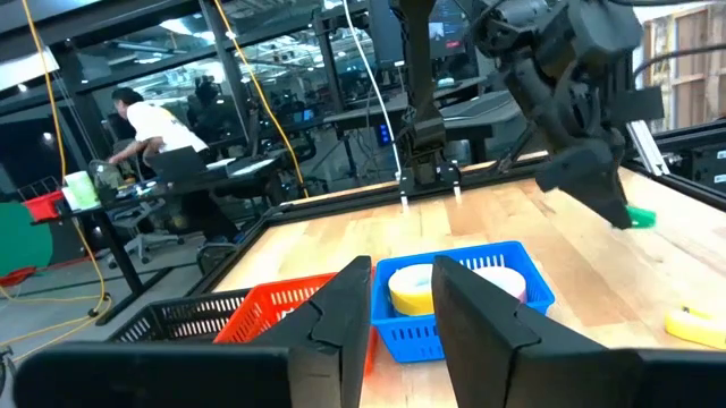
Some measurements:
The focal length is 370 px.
<question>The blue basket @ [410, 334] — how far ahead of the fingertips along the approach axis in cm?</question>
<answer>about 16 centimeters</answer>
<question>pointing at the blue basket @ [410, 334]: required horizontal and vertical move
(in cm)</question>
<answer>right: 3 centimeters, down: 15 centimeters</answer>
